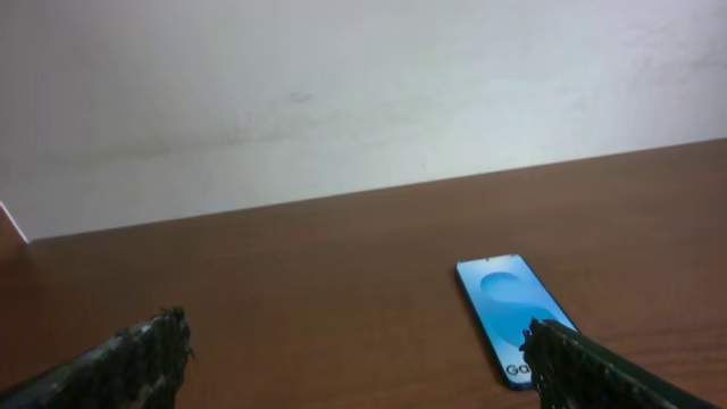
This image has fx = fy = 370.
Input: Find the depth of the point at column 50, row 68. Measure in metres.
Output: Depth: 0.539 m.
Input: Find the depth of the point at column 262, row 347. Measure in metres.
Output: Depth: 0.354 m.
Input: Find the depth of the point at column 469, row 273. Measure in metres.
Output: Depth: 0.400 m.
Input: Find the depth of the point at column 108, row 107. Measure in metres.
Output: Depth: 0.565 m.
